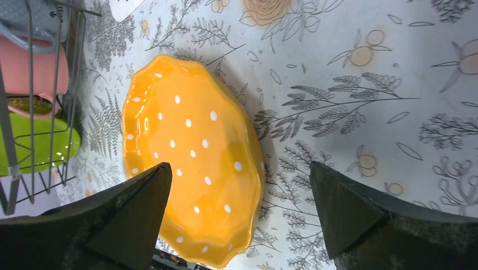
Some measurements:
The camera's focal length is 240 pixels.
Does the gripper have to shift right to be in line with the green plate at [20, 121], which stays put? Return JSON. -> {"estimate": false}
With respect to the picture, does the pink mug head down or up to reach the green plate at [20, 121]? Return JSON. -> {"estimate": "down"}
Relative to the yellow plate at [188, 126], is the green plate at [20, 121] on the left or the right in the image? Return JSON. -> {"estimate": "left"}
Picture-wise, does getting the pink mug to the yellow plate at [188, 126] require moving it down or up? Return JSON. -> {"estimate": "down"}
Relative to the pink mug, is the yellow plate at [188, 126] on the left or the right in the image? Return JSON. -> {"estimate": "right"}
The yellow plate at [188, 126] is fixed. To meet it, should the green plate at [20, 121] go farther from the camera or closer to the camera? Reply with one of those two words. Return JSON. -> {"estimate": "closer"}
